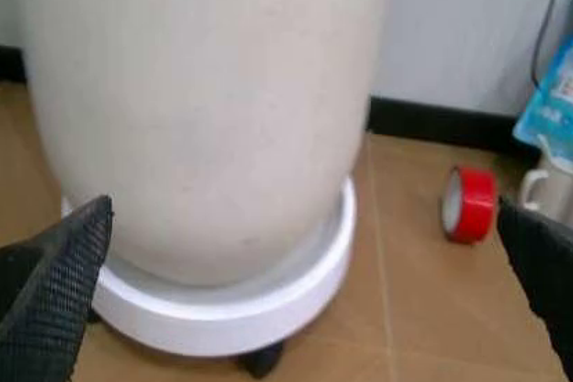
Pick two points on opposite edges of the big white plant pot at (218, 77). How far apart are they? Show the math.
True size ≈ 33.9 cm
Edge pixels: (28, 77), (373, 77)
Size in the image = 373 - 28 = 345 px
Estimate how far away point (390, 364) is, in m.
0.580
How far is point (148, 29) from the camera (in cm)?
33.6
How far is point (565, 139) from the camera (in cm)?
71.2
